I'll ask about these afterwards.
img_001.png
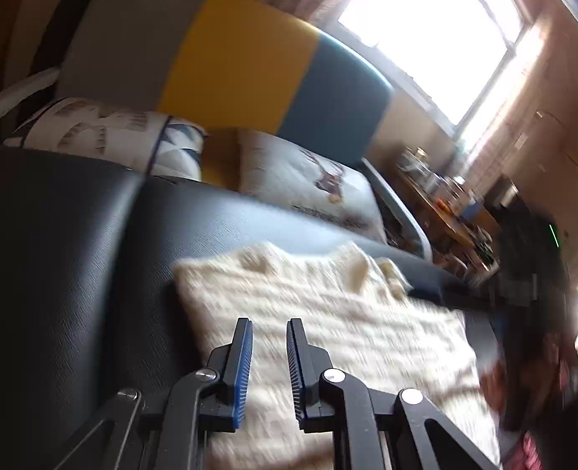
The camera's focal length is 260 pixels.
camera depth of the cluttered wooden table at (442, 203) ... 125.6 cm
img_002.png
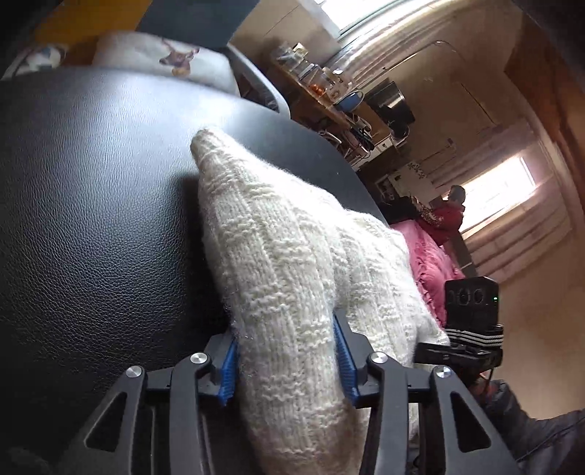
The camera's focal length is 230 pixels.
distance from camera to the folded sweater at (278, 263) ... 9.9 cm
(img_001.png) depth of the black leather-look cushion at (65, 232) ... 16.1 cm
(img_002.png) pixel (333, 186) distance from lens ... 41.8 cm
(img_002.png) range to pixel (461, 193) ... 185.9 cm
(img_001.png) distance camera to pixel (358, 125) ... 88.2 cm
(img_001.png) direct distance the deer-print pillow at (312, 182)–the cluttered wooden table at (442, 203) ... 97.3 cm
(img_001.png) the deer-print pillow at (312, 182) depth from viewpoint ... 70.4 cm
